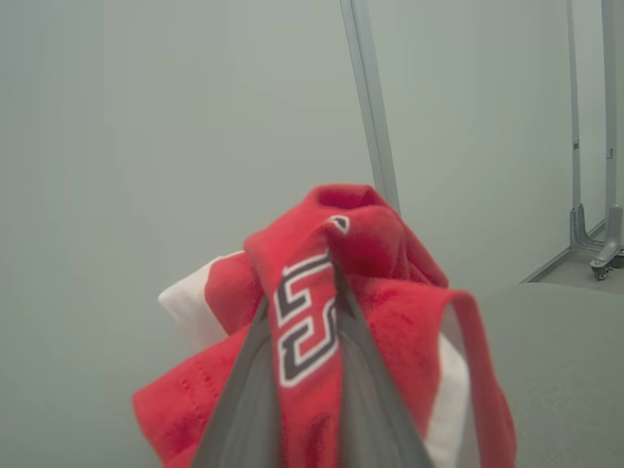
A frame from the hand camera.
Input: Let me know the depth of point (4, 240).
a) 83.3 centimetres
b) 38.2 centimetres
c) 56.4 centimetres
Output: b)
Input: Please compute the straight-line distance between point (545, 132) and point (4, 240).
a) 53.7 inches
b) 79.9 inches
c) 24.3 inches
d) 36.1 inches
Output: a)
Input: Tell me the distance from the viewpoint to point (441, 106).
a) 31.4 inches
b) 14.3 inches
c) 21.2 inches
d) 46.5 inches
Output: a)
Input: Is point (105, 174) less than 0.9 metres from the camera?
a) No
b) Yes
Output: b)
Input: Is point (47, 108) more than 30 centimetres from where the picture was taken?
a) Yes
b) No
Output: a)
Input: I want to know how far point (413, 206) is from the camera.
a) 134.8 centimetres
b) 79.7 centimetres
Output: b)
